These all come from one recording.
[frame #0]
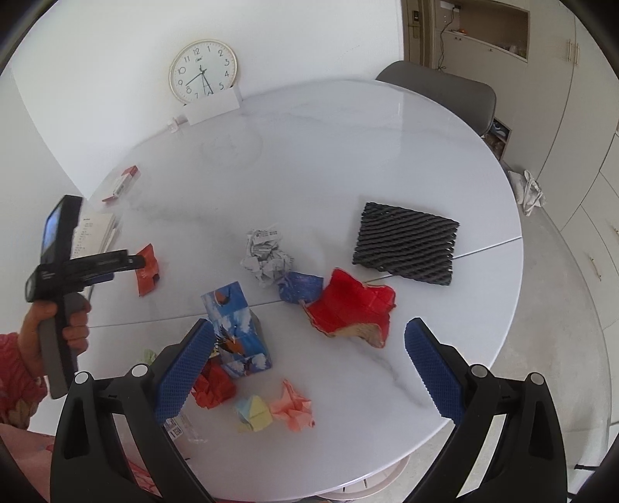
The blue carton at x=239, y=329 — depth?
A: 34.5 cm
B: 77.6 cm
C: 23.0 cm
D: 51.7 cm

C

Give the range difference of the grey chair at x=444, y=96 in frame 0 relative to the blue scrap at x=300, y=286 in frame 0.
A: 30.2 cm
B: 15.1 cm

A

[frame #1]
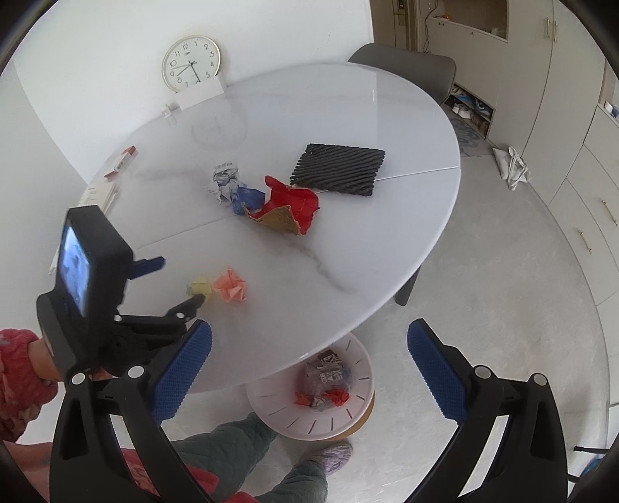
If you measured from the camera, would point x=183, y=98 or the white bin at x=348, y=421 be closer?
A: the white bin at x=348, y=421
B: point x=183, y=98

A

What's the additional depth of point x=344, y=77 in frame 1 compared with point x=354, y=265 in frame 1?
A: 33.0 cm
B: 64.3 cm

A

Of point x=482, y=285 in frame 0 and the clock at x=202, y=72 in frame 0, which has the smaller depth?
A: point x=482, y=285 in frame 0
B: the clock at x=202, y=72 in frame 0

A

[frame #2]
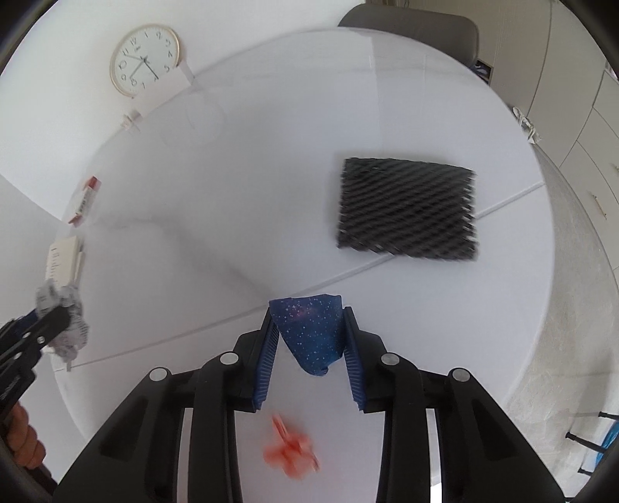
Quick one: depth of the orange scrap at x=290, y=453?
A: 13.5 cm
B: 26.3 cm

A

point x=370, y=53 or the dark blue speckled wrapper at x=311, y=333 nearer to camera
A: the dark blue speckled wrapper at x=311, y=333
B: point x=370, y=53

A

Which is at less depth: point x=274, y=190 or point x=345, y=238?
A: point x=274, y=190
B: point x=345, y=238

B

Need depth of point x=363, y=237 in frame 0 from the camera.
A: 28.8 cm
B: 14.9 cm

A

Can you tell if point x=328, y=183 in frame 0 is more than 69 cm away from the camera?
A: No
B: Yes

A

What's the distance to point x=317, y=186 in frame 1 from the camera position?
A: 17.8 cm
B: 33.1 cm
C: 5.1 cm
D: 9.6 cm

B

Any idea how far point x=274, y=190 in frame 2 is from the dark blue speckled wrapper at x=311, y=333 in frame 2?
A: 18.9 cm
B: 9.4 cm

A

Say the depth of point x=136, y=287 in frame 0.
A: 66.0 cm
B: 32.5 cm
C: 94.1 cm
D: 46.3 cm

B

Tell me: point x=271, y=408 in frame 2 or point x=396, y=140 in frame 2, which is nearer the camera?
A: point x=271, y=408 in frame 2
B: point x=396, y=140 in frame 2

A

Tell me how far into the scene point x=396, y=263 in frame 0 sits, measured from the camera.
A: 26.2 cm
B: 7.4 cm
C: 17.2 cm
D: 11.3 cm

A

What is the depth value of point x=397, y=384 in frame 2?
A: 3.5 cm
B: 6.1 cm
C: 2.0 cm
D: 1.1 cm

B

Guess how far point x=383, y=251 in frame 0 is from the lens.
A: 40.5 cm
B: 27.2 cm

B

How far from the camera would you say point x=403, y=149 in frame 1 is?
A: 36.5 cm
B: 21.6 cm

A

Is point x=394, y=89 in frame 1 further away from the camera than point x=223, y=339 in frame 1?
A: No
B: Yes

B

